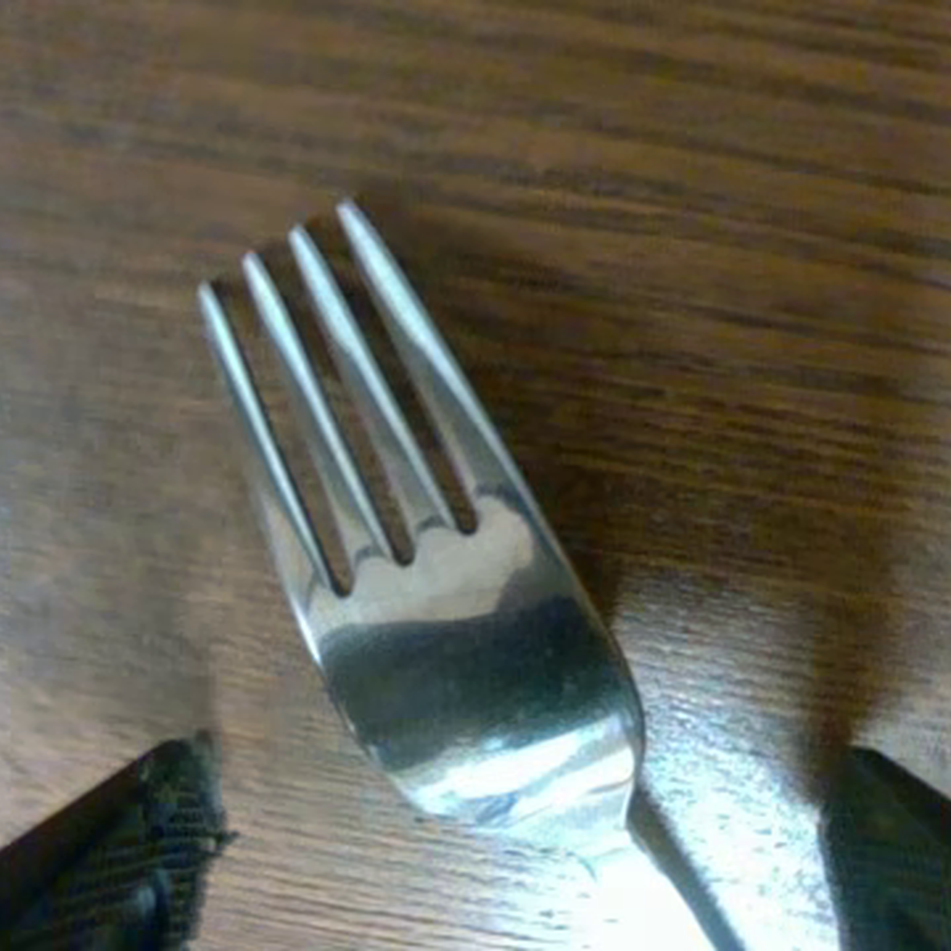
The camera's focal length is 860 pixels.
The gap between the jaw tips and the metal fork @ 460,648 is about 2 cm.
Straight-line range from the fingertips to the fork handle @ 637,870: 2 cm.
